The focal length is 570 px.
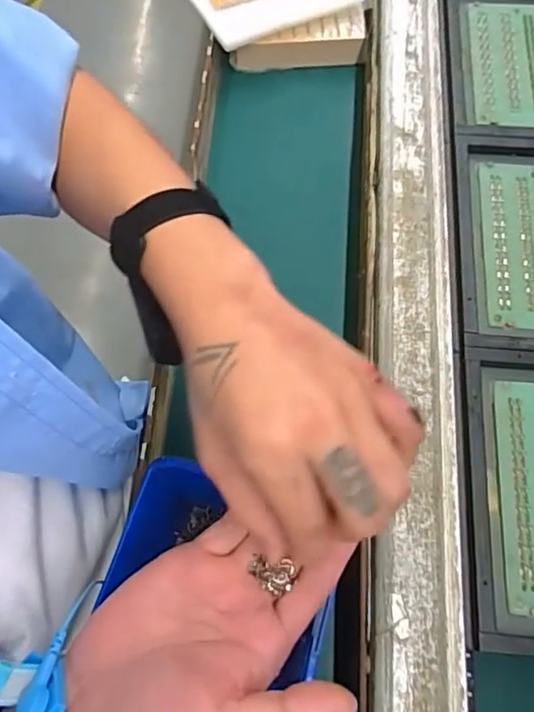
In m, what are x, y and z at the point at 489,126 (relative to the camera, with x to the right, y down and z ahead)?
(0.176, -0.181, 0.447)

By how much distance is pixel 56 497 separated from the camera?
37.2cm

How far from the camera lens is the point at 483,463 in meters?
0.35

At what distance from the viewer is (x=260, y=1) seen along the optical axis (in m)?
0.53

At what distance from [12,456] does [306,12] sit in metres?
0.47

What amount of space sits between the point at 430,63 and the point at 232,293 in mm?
322

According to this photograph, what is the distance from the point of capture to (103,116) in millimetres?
351

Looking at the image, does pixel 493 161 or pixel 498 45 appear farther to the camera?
pixel 498 45

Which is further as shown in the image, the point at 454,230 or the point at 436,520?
the point at 454,230

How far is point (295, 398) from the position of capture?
240mm

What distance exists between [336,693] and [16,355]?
0.654 ft

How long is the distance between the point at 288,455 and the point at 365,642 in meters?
0.15

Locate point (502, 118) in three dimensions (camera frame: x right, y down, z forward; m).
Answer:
(0.188, -0.189, 0.452)

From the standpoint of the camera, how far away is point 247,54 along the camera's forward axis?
21.00 inches

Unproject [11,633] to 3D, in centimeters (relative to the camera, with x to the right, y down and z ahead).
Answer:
(-14.4, 15.7, 32.5)

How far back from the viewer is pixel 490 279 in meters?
0.40

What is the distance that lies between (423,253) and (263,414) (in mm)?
219

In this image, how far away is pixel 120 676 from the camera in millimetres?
263

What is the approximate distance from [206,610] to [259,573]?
0.107ft

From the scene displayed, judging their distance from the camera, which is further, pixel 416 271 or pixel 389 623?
pixel 416 271

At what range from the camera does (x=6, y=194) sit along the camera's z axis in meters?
0.29

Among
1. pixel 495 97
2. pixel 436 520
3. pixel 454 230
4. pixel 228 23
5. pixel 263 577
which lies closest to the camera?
pixel 263 577

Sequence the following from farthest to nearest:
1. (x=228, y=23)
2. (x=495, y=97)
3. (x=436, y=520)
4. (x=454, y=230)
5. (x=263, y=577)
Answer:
(x=228, y=23) > (x=495, y=97) > (x=454, y=230) > (x=436, y=520) > (x=263, y=577)
